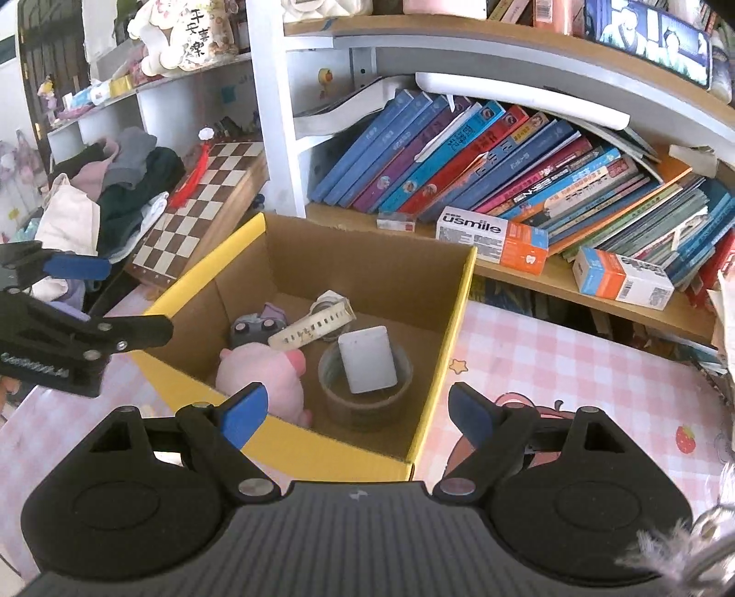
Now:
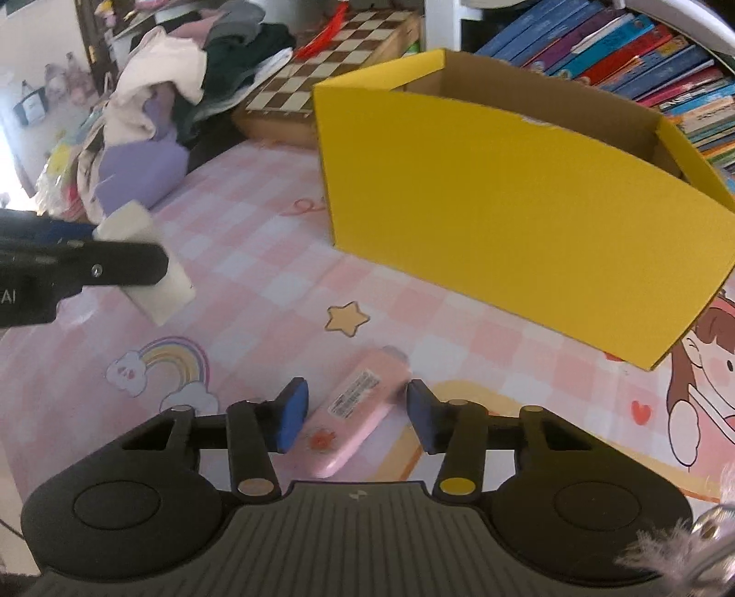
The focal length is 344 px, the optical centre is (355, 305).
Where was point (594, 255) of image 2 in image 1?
[293, 458]
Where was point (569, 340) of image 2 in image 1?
hidden
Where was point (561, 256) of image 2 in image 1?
[276, 453]
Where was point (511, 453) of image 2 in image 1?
hidden
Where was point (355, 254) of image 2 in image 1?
hidden
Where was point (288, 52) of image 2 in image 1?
[164, 199]
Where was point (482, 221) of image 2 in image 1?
hidden
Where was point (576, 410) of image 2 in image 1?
hidden
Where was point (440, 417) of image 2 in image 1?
on the gripper
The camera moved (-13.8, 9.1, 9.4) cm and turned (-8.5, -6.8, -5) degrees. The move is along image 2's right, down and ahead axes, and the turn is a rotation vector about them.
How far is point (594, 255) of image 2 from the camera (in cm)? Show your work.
In image 1: (293, 458)
Lens distortion: too large to triangulate
Estimated depth: about 13.5 cm
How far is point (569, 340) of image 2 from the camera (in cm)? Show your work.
In image 1: hidden, so can't triangulate
Estimated depth: about 17.8 cm
